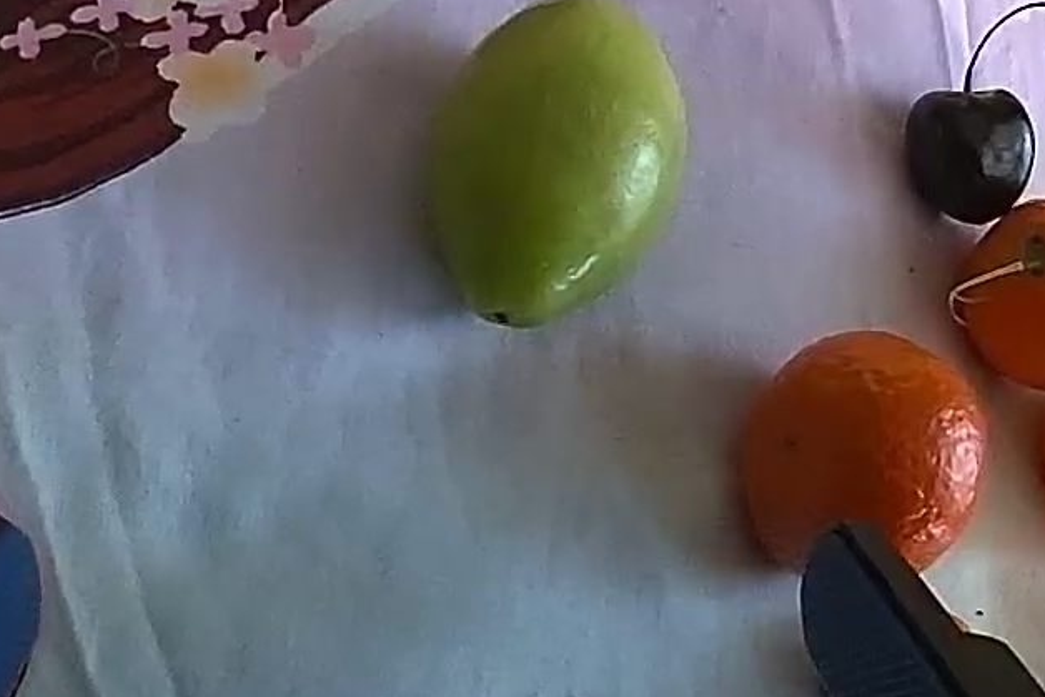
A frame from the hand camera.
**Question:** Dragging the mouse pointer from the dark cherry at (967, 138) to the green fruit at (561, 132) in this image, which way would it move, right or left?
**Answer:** Left.

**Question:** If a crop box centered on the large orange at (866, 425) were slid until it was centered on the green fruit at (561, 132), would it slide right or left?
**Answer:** Left.

